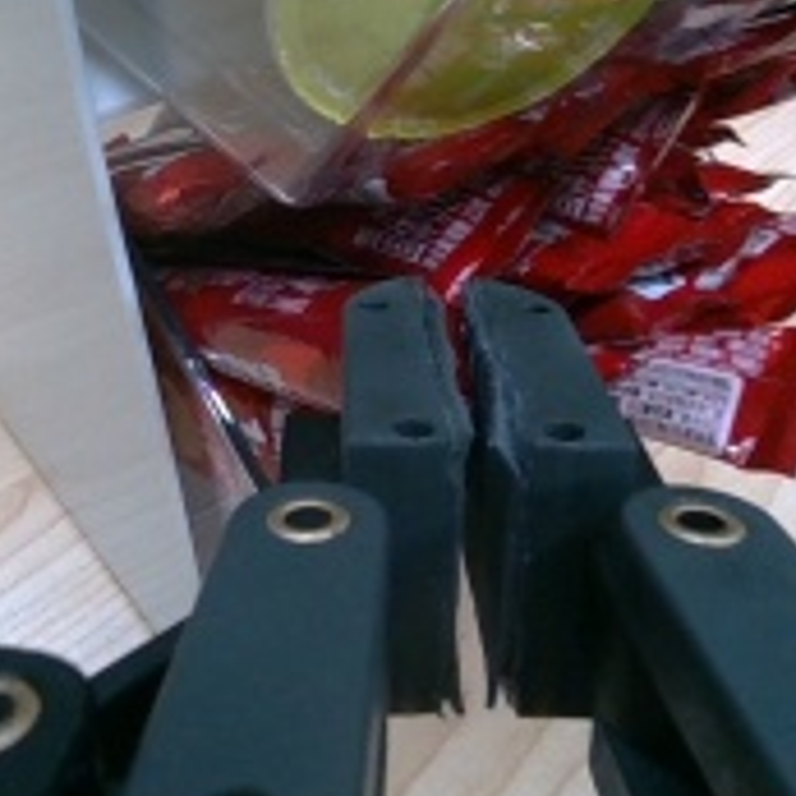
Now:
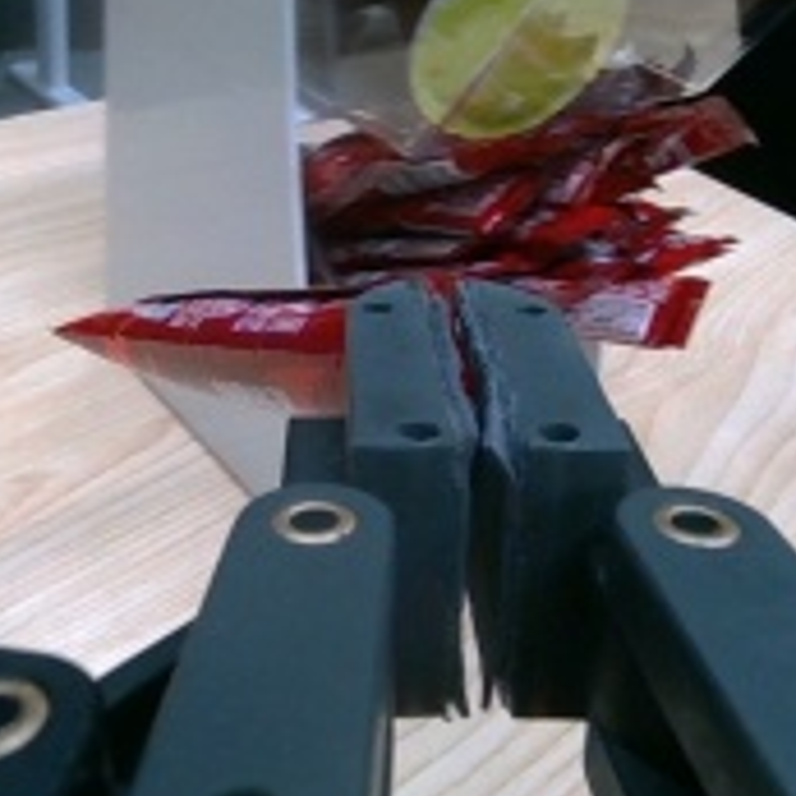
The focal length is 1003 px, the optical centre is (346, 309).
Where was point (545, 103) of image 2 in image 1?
[558, 62]
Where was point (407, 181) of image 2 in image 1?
[315, 200]
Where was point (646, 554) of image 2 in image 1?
on the gripper
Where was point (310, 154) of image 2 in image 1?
[141, 159]
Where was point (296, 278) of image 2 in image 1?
[140, 365]
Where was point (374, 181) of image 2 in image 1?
[256, 202]
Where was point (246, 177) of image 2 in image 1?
[47, 192]
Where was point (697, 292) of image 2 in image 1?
out of view
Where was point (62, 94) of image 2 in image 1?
out of view
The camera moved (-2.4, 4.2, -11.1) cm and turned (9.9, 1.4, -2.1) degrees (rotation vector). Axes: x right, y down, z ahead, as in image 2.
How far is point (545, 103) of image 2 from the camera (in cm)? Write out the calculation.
Same point in image 1: (558, 62)
Lens distortion: small
With the camera's turn undone = (558, 62) rotated by (-9.9, -1.4, 2.1) degrees = (533, 248)
Disparity in y = 248 - 103 = 145 px
Pixels from centre = 248 - 309 = -61 px
Depth = (focal length * move down - pixels from centre * move ahead) / disparity = (1003 * 4.2 - (-61) * (-11.1)) / 145 = (4212.6 - 677.1) / 145 = 3535.5 / 145 = 24.4 cm
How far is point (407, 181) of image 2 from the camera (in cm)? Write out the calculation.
Same point in image 1: (315, 200)
Lens distortion: small
With the camera's turn undone = (315, 200) rotated by (-9.9, -1.4, 2.1) degrees = (291, 372)
Disparity in y = 372 - 181 = 191 px
Pixels from centre = 372 - 309 = 63 px
Depth = (focal length * move down - pixels from centre * move ahead) / disparity = (1003 * 4.2 - 63 * (-11.1)) / 191 = (4212.6 - (-699.3)) / 191 = 4911.9 / 191 = 25.7 cm
